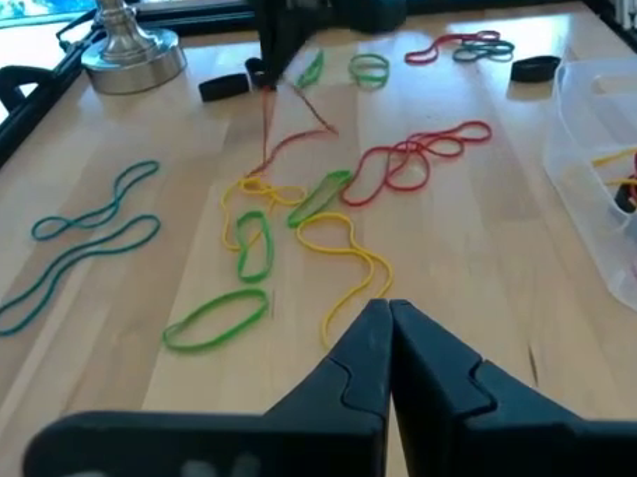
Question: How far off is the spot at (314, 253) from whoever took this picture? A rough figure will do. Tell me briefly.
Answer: The distance from the camera to the spot at (314, 253) is 35 cm.

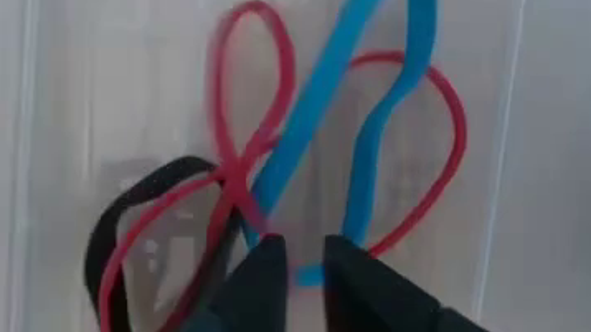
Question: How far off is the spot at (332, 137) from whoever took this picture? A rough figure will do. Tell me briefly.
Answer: The distance from the camera to the spot at (332, 137) is 13 cm.

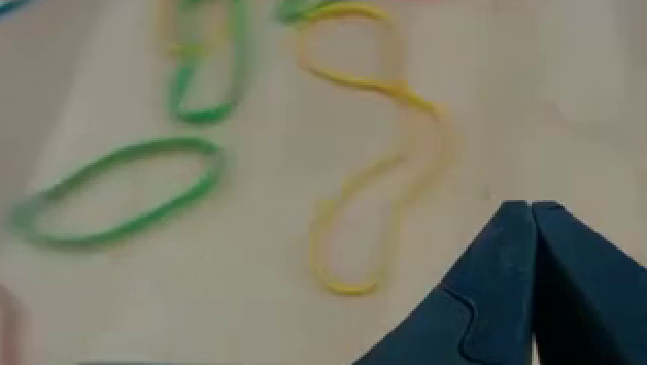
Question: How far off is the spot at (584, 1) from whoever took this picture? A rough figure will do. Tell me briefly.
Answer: The distance from the camera to the spot at (584, 1) is 29 cm.

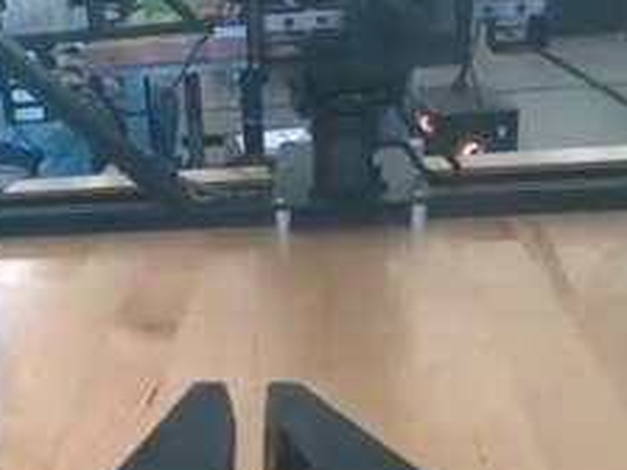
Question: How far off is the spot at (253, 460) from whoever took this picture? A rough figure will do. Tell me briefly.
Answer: The distance from the camera to the spot at (253, 460) is 43 cm.

